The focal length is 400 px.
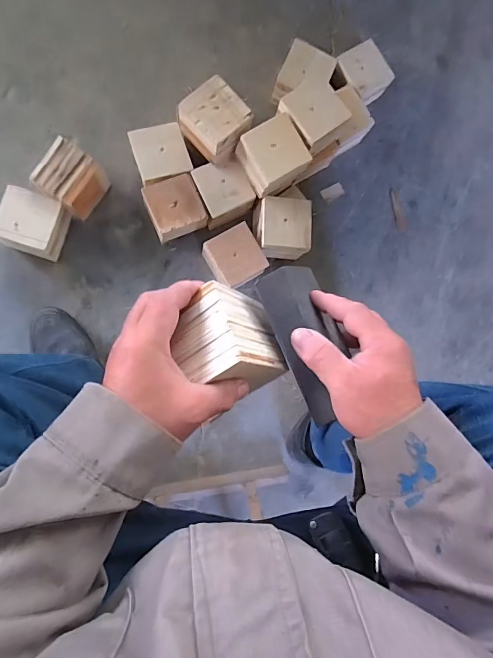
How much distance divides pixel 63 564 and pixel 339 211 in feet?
2.502

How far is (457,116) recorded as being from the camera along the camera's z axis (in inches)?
34.19

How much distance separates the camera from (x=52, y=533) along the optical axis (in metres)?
0.258

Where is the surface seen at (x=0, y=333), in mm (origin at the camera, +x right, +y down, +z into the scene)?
(-440, 8, 713)

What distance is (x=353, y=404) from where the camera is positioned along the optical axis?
31.5 cm

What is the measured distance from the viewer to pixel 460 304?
0.856m

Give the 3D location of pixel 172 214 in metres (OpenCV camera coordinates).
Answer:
(-0.132, -0.204, 0.709)

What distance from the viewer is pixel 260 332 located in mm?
366

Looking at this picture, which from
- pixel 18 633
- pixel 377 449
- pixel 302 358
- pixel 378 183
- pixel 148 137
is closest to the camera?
pixel 18 633

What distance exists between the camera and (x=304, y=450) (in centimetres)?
70.1

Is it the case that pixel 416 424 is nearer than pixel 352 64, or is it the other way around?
pixel 416 424

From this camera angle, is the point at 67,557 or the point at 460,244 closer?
the point at 67,557

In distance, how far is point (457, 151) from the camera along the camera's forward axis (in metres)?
0.865

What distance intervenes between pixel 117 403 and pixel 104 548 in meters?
0.123

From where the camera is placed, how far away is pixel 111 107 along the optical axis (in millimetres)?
789

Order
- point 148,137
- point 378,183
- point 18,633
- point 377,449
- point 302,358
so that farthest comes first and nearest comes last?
1. point 378,183
2. point 148,137
3. point 302,358
4. point 377,449
5. point 18,633

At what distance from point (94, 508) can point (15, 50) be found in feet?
3.012

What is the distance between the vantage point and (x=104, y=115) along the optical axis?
0.786 meters

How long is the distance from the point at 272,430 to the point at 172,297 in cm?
51.2

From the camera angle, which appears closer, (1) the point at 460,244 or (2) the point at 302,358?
(2) the point at 302,358

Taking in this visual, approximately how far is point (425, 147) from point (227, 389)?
0.796 m

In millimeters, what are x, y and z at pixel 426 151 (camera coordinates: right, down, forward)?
(385, -380, 854)

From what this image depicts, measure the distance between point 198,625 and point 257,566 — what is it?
1.71 inches
